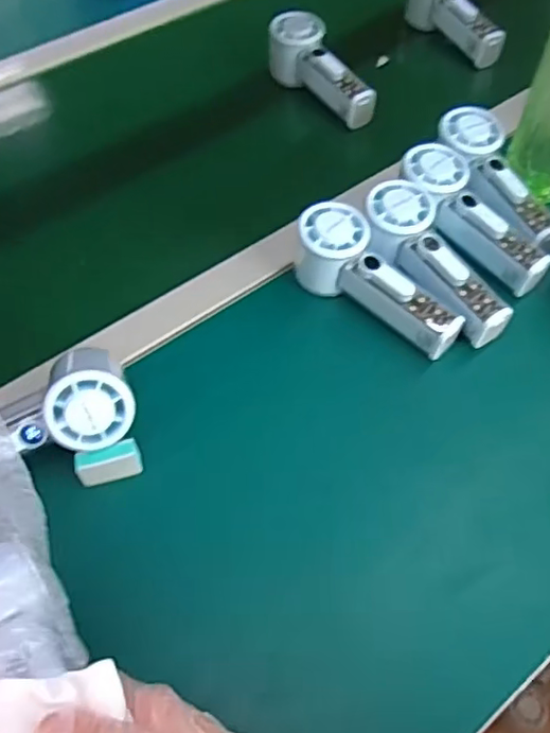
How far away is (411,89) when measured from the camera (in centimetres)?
79.3

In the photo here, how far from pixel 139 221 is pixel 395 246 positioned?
0.259 metres

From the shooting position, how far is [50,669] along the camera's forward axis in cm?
30.9

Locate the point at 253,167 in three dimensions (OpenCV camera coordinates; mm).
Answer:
(-23, -213, 692)

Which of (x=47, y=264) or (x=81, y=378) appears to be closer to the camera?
(x=81, y=378)

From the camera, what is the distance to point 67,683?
0.945 feet

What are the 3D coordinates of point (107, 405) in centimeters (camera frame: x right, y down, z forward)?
(-11.2, 2.6, 43.1)

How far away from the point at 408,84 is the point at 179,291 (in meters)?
0.446

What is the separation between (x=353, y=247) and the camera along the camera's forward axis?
0.507m

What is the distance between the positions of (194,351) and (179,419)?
0.191 feet

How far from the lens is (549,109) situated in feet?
1.769

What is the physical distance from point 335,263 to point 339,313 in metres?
0.058

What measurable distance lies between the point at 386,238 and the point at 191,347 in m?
0.185

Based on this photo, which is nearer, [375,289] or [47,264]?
[375,289]

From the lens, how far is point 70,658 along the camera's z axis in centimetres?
31.8

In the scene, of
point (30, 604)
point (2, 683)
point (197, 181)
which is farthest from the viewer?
point (197, 181)

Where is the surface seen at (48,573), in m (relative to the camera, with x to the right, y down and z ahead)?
(-0.119, 0.109, 0.337)

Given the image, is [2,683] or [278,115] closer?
[2,683]

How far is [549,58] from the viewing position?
1.716ft

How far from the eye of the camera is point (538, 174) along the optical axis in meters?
0.598

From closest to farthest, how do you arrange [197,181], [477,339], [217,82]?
[477,339] → [197,181] → [217,82]

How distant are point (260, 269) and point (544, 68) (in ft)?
0.943

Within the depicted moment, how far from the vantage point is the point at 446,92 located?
0.799 meters
